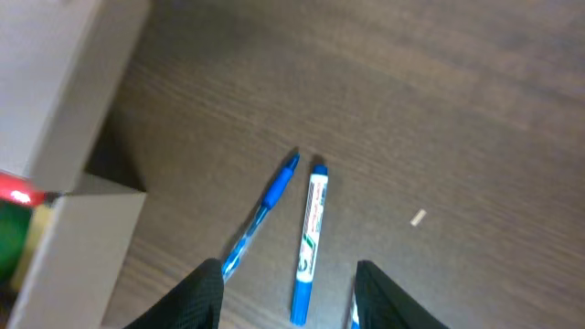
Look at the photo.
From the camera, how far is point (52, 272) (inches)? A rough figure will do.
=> 8 inches.
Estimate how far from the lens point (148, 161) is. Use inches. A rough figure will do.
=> 11 inches.
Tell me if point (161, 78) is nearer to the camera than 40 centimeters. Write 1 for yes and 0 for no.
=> 1
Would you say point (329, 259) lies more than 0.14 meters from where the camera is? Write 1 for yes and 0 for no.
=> 1
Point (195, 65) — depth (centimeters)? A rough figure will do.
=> 29 centimeters.
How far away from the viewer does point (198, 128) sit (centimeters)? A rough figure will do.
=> 28 centimeters.
